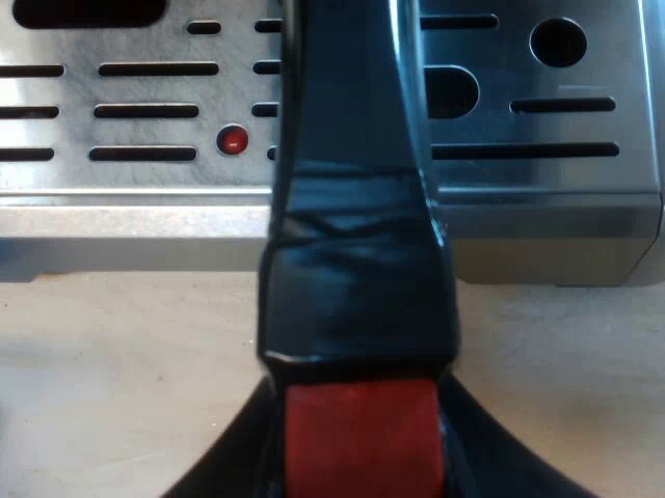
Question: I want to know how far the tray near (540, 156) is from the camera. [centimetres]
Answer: 20.9

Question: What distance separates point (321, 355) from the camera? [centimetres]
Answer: 8.2

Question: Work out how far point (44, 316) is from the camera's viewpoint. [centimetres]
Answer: 26.5

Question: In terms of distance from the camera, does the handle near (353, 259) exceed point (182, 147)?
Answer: No.

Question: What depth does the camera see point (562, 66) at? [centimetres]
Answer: 21.6

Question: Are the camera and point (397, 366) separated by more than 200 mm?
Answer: No.

